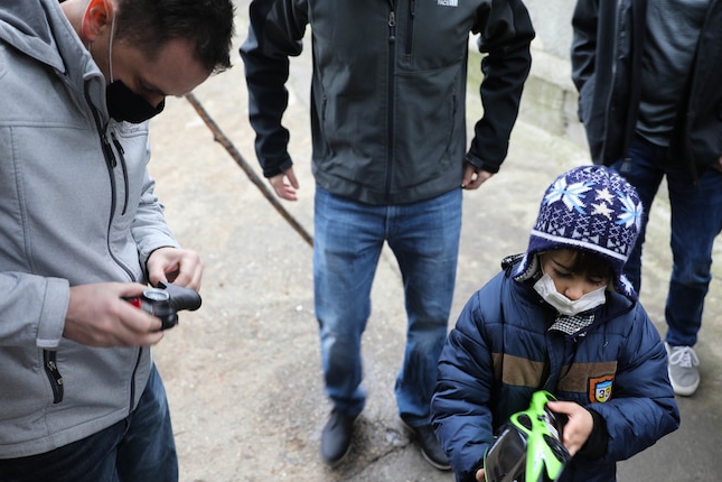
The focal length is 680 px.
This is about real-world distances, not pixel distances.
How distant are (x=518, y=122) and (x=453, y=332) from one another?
13.7ft

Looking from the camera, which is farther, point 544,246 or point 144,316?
point 544,246

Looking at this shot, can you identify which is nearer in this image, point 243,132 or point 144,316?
point 144,316

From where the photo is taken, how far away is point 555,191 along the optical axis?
1.69 metres

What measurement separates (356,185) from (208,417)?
1381 mm

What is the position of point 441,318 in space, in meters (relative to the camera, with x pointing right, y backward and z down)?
(0.31, -2.56, 0.30)

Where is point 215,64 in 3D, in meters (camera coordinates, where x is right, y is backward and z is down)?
(-0.31, -1.47, -0.38)

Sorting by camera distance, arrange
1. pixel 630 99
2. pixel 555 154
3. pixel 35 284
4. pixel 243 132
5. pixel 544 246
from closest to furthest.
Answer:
pixel 35 284 < pixel 544 246 < pixel 630 99 < pixel 555 154 < pixel 243 132

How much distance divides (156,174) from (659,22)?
4.16 meters

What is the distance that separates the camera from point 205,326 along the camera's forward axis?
366cm

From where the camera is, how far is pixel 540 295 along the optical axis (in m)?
1.69

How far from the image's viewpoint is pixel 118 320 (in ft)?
4.20

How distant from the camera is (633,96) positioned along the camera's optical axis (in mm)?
2691

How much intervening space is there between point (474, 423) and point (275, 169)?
1.32 metres

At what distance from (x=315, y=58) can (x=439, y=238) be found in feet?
2.50

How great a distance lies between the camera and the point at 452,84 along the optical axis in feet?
7.63

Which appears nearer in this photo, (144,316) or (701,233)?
(144,316)

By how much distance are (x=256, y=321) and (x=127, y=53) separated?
8.06ft

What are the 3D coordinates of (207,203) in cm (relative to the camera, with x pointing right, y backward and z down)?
(-113, -502, -27)

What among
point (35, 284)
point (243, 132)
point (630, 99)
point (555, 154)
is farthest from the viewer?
point (243, 132)

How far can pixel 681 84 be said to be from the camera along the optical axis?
8.72 ft

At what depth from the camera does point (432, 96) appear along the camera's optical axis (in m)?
2.29

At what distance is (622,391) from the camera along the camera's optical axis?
175 cm
